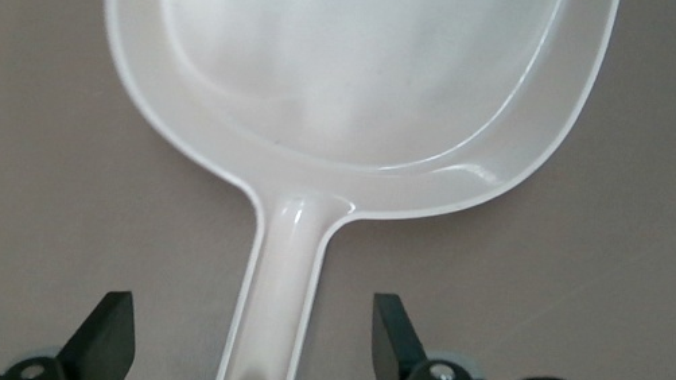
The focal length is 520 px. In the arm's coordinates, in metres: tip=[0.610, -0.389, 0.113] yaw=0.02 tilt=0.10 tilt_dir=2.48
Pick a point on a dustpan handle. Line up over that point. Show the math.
Dustpan handle: pixel (294, 231)
Spot straight below the gripper: (275, 263)
Offset right in the picture ≈ 0.009 m
Offset up in the picture ≈ 0.015 m
Picture right, in the arm's axes = (cos(yaw), sin(yaw)) = (cos(0.02), sin(0.02)) = (1.000, 0.020)
Picture up, in the arm's axes = (-sin(yaw), cos(yaw)) = (-0.020, 1.000)
Move = offset right × picture right + offset up × picture up = 0.009 × (1.000, 0.020) + 0.015 × (-0.020, 1.000) = (0.009, 0.015) m
Target = tip + move = (0.610, -0.389) + (0.009, 0.015) = (0.619, -0.374) m
Distance to move = √(0.009² + 0.015²) = 0.017 m
Already lined up (within 0.02 m)? 0.017 < 0.02, so yes
